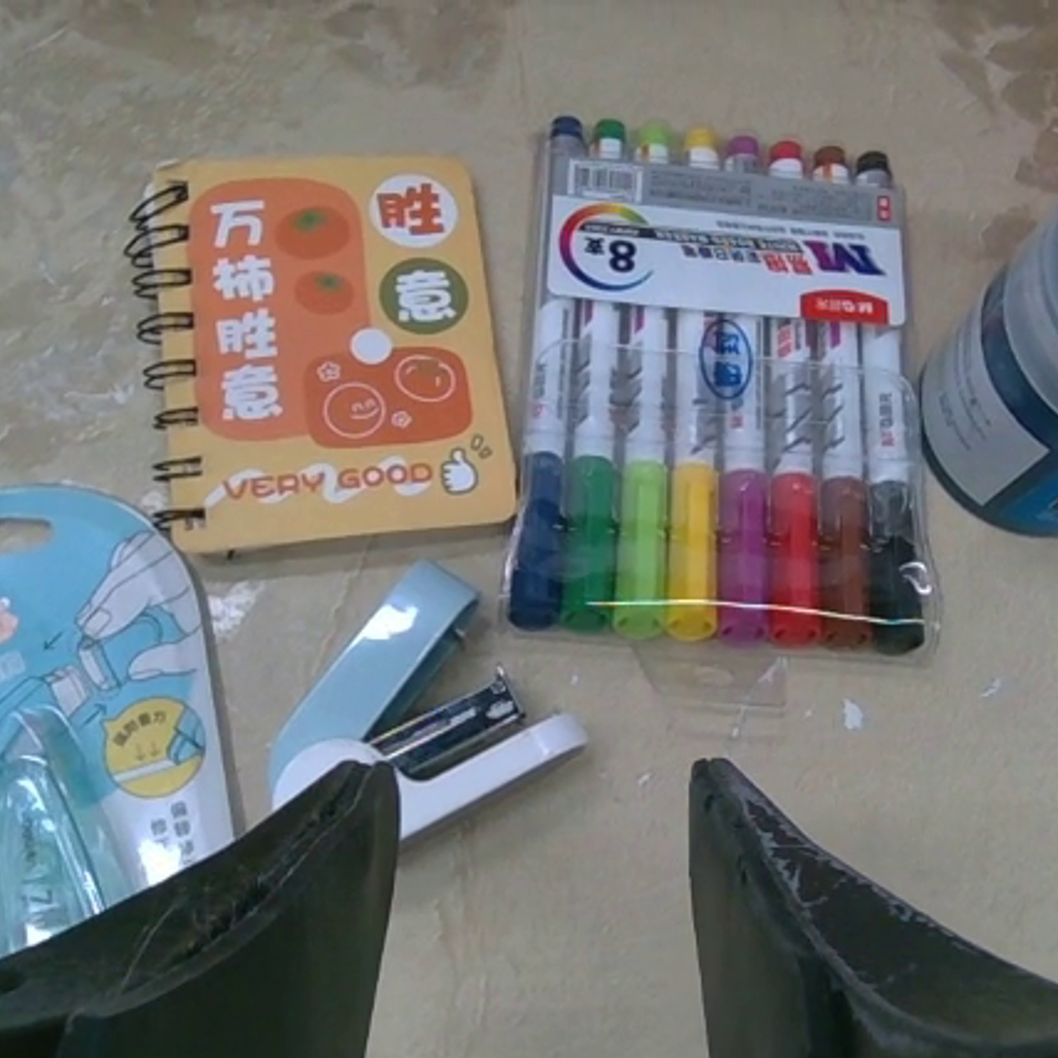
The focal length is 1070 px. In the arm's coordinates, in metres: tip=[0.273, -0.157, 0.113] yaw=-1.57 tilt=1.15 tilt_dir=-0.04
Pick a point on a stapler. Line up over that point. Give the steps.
Stapler: pixel (459, 749)
Spot straight below the gripper: (515, 852)
Gap right in the image ~ -0.013 m
Gap up in the image ~ 0.019 m
Image right, in the arm's axes = (cos(yaw), sin(yaw)) = (cos(-1.57), sin(-1.57)) = (0.001, -1.000)
Image up, in the arm's axes = (-sin(yaw), cos(yaw)) = (1.000, 0.001)
Move = gap right * image right + gap up * image up = -0.013 * (0.001, -1.000) + 0.019 * (1.000, 0.001) = (0.019, 0.013) m
Target = tip + move = (0.273, -0.157) + (0.019, 0.013) = (0.292, -0.144) m
Length of the move = sqrt(0.019**2 + 0.013**2) = 0.023 m
Lined up before the move (within 0.02 m)? 0.023 >= 0.02, so no
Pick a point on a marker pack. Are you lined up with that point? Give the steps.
Marker pack: pixel (722, 472)
Spot straight below the gripper: (515, 852)
Gap right in the image ~ 0.047 m
Gap up in the image ~ 0.090 m
Image right, in the arm's axes = (cos(yaw), sin(yaw)) = (cos(-1.57), sin(-1.57)) = (0.001, -1.000)
Image up, in the arm's axes = (-sin(yaw), cos(yaw)) = (1.000, 0.001)
Move = gap right * image right + gap up * image up = 0.047 * (0.001, -1.000) + 0.090 * (1.000, 0.001) = (0.090, -0.047) m
Target = tip + move = (0.273, -0.157) + (0.090, -0.047) = (0.363, -0.204) m
Length of the move = sqrt(0.090**2 + (-0.047)**2) = 0.102 m
Lined up (within 0.02 m)? 0.102 >= 0.02, so no
